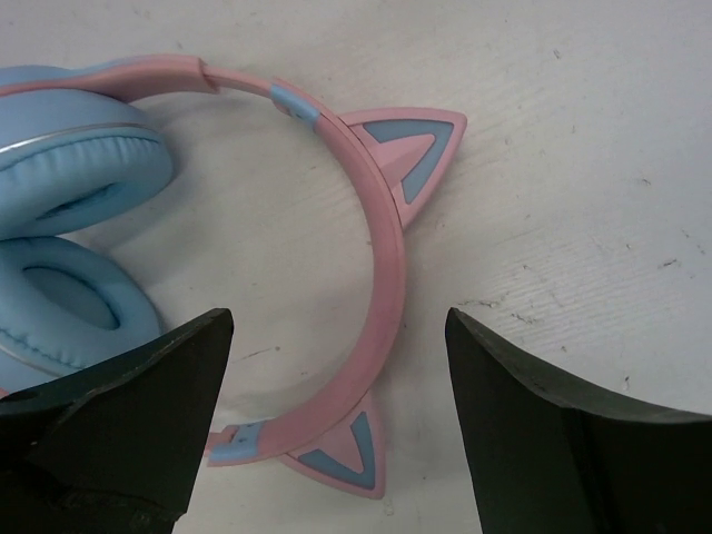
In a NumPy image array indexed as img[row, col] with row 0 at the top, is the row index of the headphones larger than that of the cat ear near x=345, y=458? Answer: No
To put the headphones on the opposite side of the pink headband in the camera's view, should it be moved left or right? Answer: Right
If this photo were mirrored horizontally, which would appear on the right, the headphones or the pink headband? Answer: The headphones
